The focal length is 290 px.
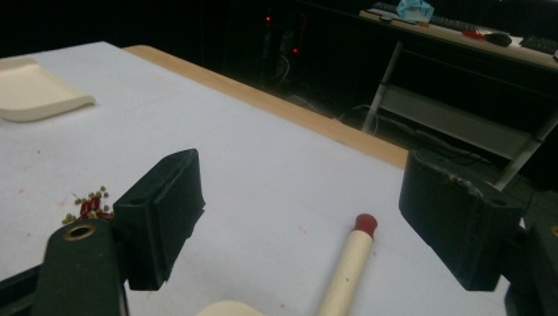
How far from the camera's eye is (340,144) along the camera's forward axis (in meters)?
0.428

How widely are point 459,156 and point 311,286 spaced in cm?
191.8

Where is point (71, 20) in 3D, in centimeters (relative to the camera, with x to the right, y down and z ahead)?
(-80.5, -53.5, 110.5)

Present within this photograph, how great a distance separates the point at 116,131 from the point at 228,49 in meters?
1.346

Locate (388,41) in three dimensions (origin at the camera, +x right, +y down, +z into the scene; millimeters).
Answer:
(587, -618, 1513)

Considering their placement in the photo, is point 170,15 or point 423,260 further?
point 170,15

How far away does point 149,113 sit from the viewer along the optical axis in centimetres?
41.2

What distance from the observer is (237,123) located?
431 millimetres

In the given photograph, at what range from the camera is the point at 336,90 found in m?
1.855

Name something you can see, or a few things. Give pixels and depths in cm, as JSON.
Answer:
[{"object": "brush handle", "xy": [345, 270], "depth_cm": 24.9}]

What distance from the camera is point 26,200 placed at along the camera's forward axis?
263 millimetres

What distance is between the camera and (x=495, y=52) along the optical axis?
35.21 inches

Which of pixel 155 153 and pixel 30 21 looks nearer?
pixel 155 153

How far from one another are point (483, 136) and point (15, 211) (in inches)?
69.07

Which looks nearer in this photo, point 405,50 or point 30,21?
point 30,21

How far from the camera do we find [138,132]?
37.4 centimetres

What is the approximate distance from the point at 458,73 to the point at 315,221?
4.760 ft

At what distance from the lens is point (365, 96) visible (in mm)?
1724
